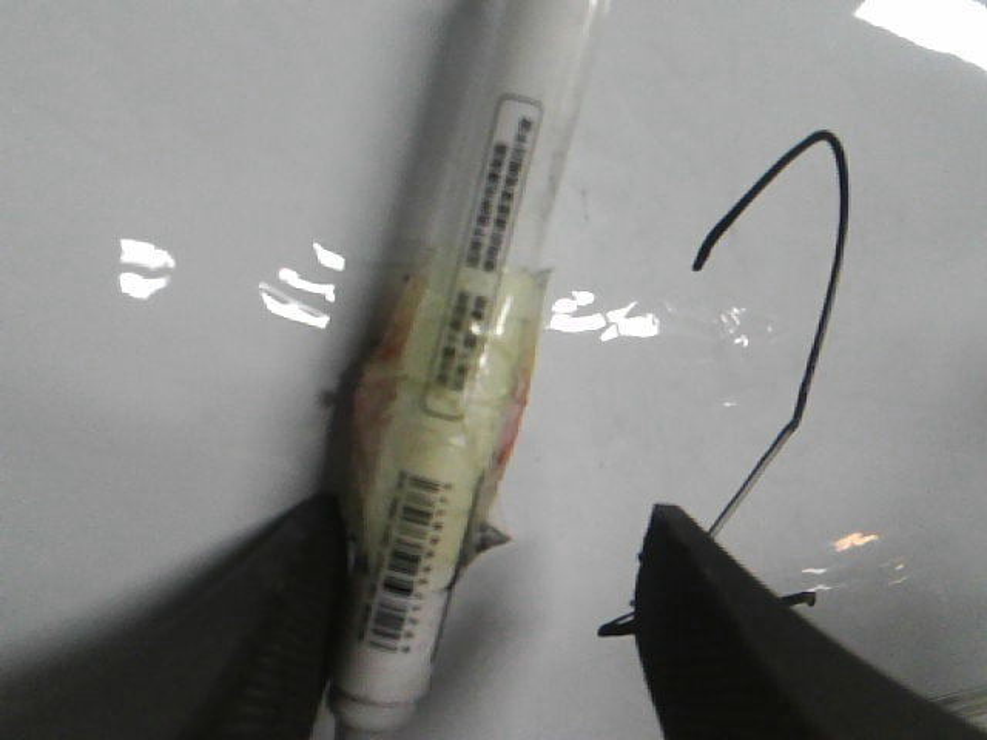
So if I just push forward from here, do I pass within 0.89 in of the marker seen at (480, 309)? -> no
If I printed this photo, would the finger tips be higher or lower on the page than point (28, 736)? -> higher
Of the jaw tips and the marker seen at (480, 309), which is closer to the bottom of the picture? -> the jaw tips
